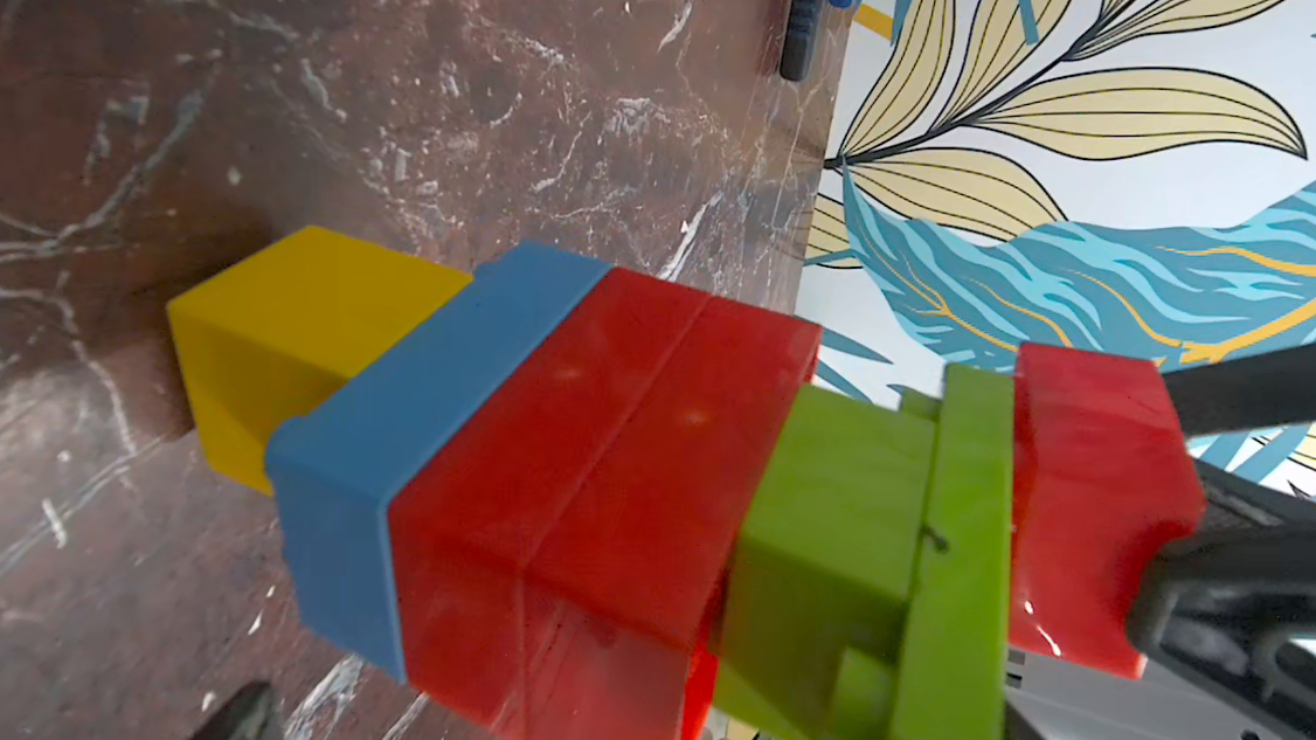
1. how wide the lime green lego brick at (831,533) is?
1.9 cm
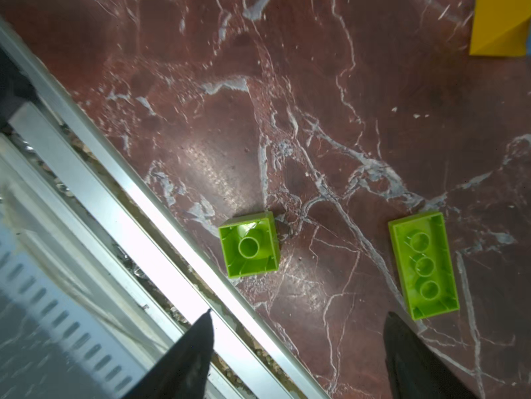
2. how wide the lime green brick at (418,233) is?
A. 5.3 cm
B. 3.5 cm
B
